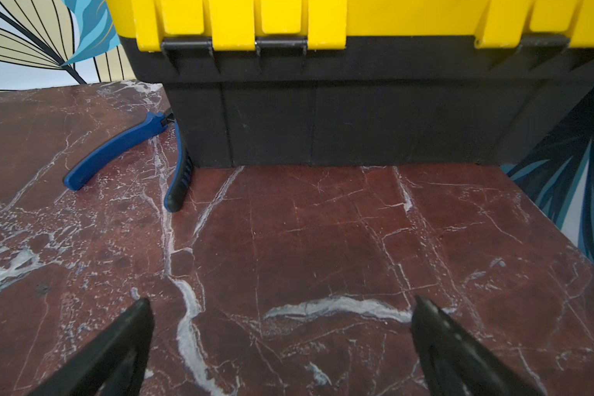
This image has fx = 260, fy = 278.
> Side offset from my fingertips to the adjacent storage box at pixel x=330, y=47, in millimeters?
Right by 27 millimeters
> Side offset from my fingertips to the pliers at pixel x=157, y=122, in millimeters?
Left by 140 millimeters
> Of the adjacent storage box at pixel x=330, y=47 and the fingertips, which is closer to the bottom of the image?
The fingertips
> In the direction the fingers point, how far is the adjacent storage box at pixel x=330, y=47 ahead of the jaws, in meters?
0.102 meters
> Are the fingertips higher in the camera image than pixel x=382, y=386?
Yes
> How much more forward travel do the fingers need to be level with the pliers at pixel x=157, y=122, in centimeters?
21.4 centimeters
